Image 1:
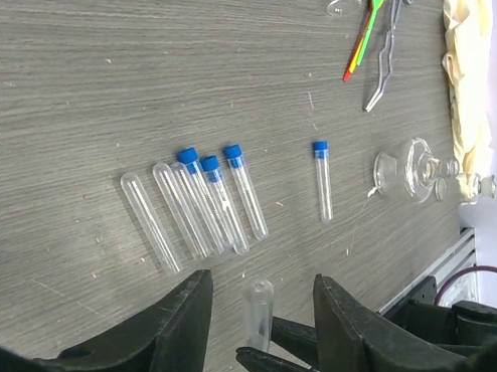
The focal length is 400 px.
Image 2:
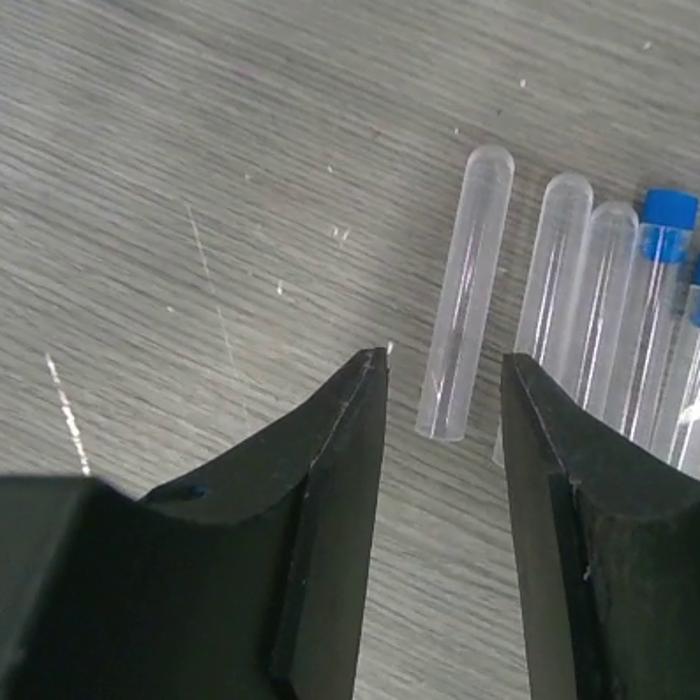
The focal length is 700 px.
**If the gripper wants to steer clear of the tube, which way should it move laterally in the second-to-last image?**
right

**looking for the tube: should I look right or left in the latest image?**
right

